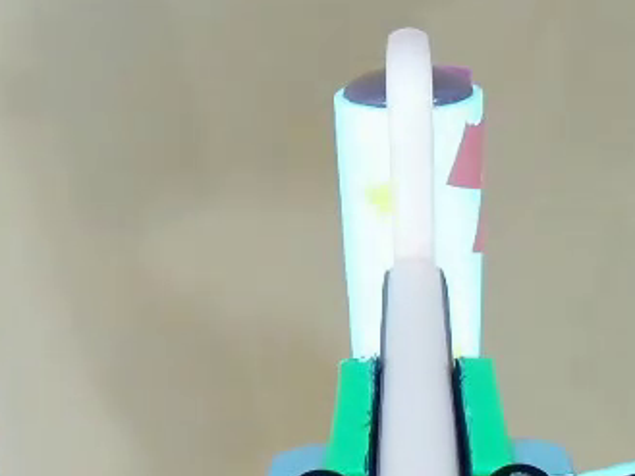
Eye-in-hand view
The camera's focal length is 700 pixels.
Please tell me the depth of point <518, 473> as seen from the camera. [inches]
4.2 in
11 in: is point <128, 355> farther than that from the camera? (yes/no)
Yes
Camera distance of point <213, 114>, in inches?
14.3 in
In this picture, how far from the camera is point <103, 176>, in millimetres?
372 mm
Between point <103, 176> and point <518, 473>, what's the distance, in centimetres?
31.3 cm
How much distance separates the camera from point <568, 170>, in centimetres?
36.7 cm
